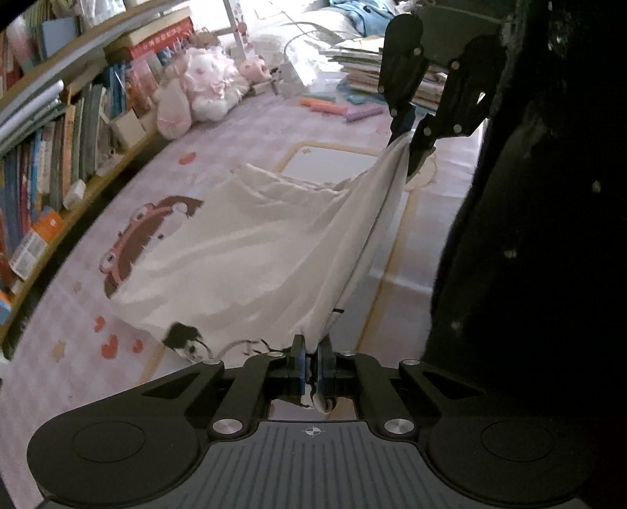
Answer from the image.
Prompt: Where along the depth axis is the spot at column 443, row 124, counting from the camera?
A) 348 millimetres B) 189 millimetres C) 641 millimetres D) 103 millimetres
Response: B

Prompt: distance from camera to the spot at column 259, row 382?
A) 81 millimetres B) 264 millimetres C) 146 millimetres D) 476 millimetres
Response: A

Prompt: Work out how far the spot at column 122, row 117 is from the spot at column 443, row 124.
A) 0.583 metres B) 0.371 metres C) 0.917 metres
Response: A

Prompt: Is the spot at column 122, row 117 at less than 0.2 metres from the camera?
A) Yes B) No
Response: B

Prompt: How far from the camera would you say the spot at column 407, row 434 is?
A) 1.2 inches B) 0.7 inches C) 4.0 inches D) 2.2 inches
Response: D

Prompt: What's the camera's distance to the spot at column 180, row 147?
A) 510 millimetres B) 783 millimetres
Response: A

